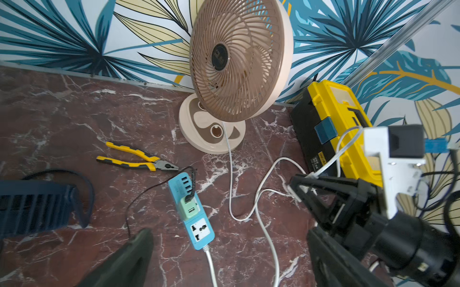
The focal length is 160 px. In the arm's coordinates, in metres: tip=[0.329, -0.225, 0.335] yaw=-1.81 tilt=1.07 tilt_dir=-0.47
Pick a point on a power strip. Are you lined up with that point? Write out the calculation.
Power strip: pixel (199, 229)
Going straight down, the gripper lands at: (172, 244)
Gap right in the image ≈ 0.049 m
Gap up in the image ≈ 0.025 m
Image right, in the arm's axes = (cos(yaw), sin(yaw)) = (cos(-1.81), sin(-1.81)) = (-0.237, -0.972)
Image up, in the arm's axes = (-sin(yaw), cos(yaw)) = (0.972, -0.237)
Move = gap right * image right + gap up * image up = 0.049 * (-0.237, -0.972) + 0.025 * (0.972, -0.237) = (0.013, -0.054) m
Goal = tip + move = (0.329, -0.225) + (0.013, -0.054) = (0.342, -0.279) m
Length of the move = sqrt(0.013^2 + (-0.054)^2) = 0.056 m
Lined up (within 0.02 m)? 0.056 >= 0.02, so no
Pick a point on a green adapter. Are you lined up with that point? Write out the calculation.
Green adapter: pixel (188, 207)
Going straight down, the gripper lands at: (172, 244)
Gap right in the image ≈ 0.013 m
Gap up in the image ≈ 0.058 m
Image right, in the arm's axes = (cos(yaw), sin(yaw)) = (cos(-1.81), sin(-1.81)) = (-0.237, -0.972)
Image up, in the arm's axes = (-sin(yaw), cos(yaw)) = (0.972, -0.237)
Move = gap right * image right + gap up * image up = 0.013 * (-0.237, -0.972) + 0.058 * (0.972, -0.237) = (0.053, -0.026) m
Goal = tip + move = (0.329, -0.225) + (0.053, -0.026) = (0.382, -0.251) m
Length of the move = sqrt(0.053^2 + (-0.026)^2) = 0.059 m
Lined up (within 0.02 m)? 0.059 >= 0.02, so no
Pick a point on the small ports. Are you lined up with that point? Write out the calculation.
Small ports: pixel (185, 182)
Going straight down, the gripper lands at: (172, 244)
Gap right in the image ≈ 0.007 m
Gap up in the image ≈ 0.120 m
Image right, in the arm's axes = (cos(yaw), sin(yaw)) = (cos(-1.81), sin(-1.81)) = (-0.237, -0.972)
Image up, in the arm's axes = (-sin(yaw), cos(yaw)) = (0.972, -0.237)
Move = gap right * image right + gap up * image up = 0.007 * (-0.237, -0.972) + 0.120 * (0.972, -0.237) = (0.115, -0.035) m
Goal = tip + move = (0.329, -0.225) + (0.115, -0.035) = (0.444, -0.260) m
Length of the move = sqrt(0.115^2 + (-0.035)^2) = 0.120 m
Lined up (within 0.02 m)? 0.120 >= 0.02, so no
